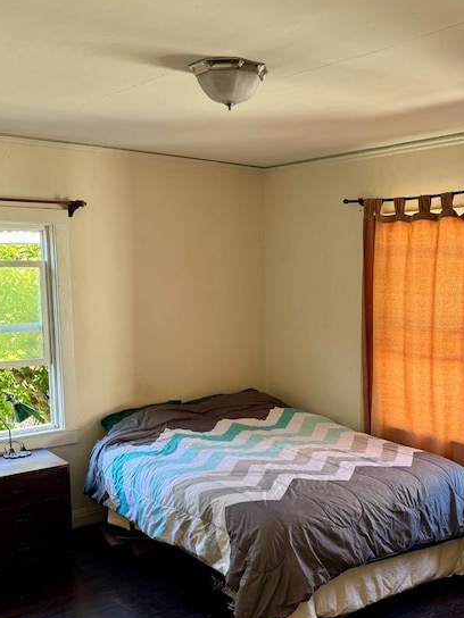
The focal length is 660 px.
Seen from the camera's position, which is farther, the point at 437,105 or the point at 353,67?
the point at 437,105

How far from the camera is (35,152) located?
4234 millimetres

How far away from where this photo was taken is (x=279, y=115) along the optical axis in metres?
3.42

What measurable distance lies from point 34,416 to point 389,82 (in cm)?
281

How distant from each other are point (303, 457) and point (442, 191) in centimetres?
180

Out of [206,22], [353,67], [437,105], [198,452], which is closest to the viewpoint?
[206,22]

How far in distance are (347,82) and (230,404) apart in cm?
265

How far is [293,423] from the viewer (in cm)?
451

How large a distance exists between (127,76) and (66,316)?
6.43 feet

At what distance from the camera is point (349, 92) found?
117 inches

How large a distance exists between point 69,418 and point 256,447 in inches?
50.2

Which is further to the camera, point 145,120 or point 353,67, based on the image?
point 145,120

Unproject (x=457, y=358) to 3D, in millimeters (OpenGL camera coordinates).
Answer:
(1324, -289, -3757)

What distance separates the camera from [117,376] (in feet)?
15.1

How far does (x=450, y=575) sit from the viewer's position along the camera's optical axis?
3.42 m

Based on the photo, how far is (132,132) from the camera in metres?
3.95

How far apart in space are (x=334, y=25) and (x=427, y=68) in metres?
0.62

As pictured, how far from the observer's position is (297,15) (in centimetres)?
207

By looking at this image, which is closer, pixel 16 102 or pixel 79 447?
pixel 16 102

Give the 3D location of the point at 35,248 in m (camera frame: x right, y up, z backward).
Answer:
(-1.23, 0.37, -4.32)

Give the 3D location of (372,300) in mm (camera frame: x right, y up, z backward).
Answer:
(935, 55, -4338)

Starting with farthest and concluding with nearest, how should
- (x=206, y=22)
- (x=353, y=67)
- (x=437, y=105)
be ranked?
(x=437, y=105)
(x=353, y=67)
(x=206, y=22)

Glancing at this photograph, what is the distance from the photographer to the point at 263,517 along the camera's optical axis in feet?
9.38
